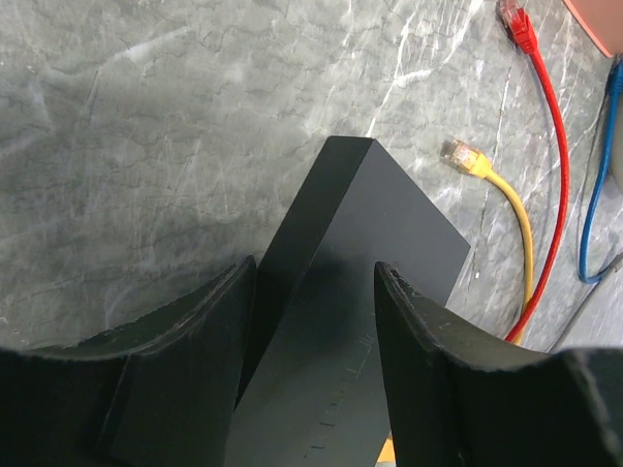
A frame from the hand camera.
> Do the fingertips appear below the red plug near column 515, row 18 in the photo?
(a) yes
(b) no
(a) yes
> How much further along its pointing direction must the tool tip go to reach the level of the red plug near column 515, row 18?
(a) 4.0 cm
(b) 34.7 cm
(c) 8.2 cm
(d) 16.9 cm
(d) 16.9 cm
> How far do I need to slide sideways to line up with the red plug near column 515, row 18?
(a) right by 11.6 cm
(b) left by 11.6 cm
(a) right by 11.6 cm
